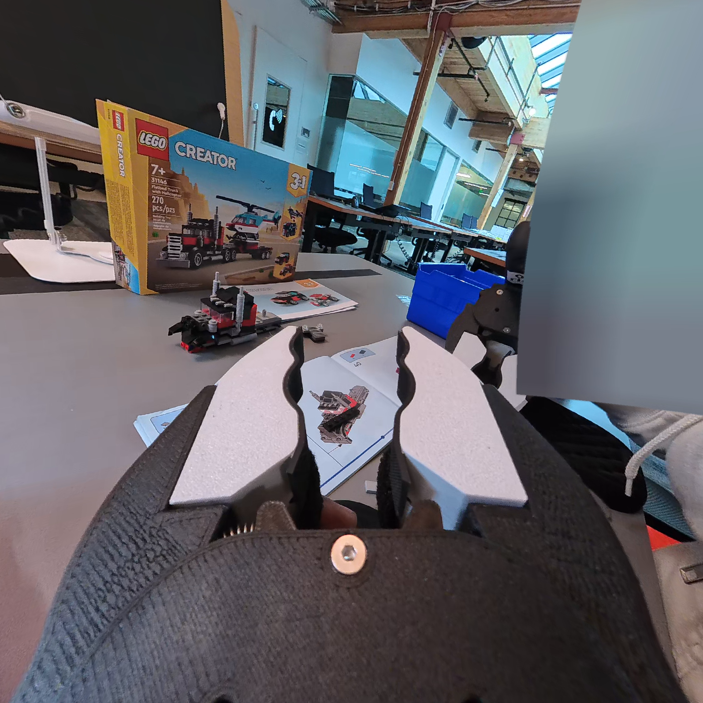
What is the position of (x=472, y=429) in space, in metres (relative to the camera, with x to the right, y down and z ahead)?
(0.031, 0.020, 0.076)

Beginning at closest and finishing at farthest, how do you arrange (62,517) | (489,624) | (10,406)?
1. (489,624)
2. (62,517)
3. (10,406)

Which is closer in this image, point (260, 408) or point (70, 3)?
point (260, 408)

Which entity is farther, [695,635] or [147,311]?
[147,311]

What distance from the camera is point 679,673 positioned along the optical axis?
0.16m

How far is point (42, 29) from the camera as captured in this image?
290 millimetres

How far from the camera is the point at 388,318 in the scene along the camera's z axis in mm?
531

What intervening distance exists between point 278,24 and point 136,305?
561.3 centimetres

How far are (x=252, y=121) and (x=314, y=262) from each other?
15.886 ft

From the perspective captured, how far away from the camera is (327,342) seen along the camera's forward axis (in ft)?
1.26

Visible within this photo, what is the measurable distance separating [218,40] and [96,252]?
34.7 cm

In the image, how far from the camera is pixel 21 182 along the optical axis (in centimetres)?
125.7

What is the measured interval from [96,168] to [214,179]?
1.93 meters

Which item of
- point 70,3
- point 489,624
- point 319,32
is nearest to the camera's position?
point 489,624

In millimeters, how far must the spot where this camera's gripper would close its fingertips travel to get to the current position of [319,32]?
6306

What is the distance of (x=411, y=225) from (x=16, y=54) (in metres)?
3.23

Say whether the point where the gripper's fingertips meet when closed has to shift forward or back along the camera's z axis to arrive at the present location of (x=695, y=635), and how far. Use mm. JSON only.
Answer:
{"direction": "forward", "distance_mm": 20}

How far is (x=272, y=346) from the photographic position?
11.0cm

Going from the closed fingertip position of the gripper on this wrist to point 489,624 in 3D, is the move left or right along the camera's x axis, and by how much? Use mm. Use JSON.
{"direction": "right", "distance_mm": 20}

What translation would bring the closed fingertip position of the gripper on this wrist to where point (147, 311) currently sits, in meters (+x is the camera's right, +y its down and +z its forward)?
(-0.233, -0.036, 0.193)

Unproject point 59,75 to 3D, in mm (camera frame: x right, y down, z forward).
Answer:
(-303, -286, 306)

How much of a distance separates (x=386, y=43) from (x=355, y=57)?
0.61 meters

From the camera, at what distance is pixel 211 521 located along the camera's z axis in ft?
0.19

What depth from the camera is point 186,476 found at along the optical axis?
6.6 cm

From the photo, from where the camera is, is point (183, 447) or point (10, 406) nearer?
point (183, 447)

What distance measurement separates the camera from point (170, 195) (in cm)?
34.0

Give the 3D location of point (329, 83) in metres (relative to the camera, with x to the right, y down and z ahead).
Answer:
(-0.363, -4.401, 4.839)
